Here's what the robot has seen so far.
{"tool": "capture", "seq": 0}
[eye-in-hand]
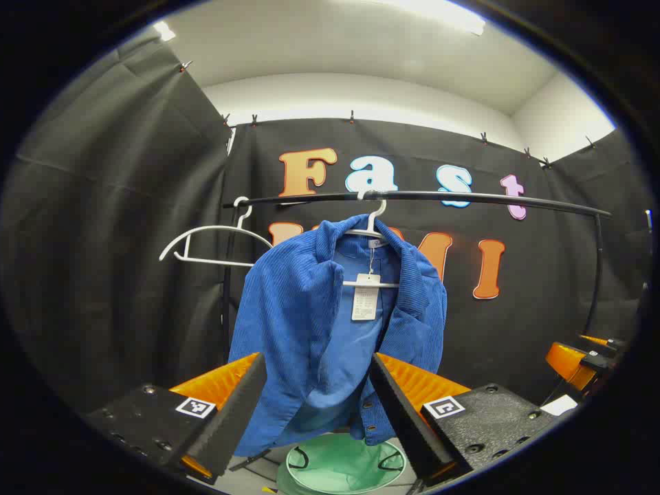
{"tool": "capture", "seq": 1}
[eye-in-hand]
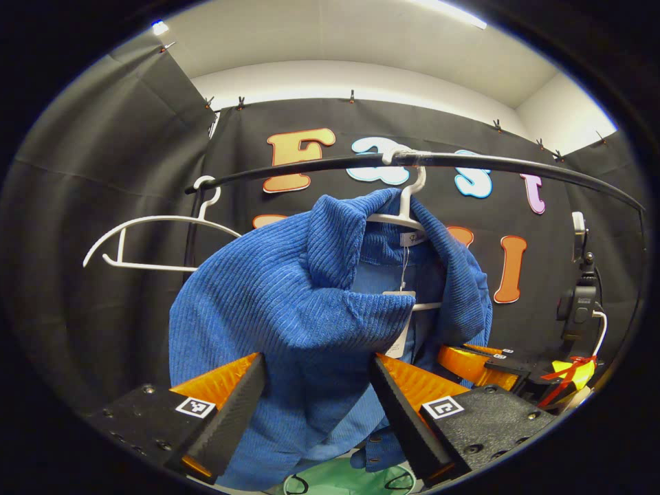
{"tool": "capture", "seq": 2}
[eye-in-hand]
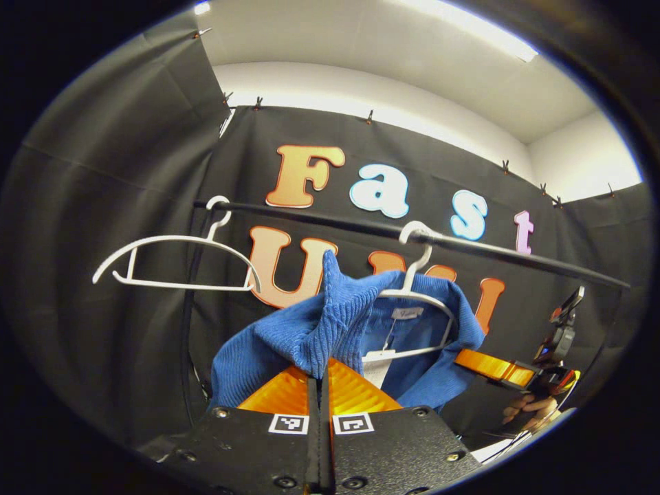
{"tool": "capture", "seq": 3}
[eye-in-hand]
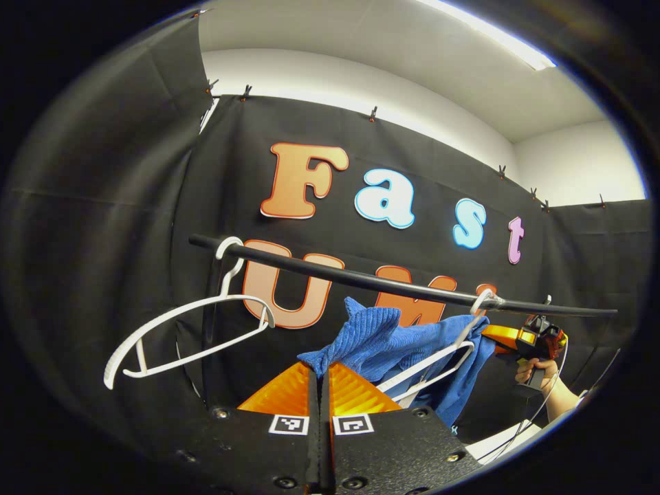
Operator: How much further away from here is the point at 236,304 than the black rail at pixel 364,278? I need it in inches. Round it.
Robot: about 17 inches
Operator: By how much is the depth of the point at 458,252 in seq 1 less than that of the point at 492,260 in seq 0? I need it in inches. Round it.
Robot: 24 inches
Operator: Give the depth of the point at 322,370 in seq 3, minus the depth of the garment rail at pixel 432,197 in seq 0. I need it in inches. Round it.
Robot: -9 inches
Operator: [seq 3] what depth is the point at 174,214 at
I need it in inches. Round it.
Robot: about 24 inches
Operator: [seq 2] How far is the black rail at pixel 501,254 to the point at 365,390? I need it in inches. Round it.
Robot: about 9 inches
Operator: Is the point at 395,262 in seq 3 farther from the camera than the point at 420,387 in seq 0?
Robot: yes
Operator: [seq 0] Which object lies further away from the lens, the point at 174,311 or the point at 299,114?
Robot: the point at 299,114
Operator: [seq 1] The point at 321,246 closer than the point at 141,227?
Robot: yes
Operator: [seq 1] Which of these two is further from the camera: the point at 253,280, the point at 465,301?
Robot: the point at 465,301
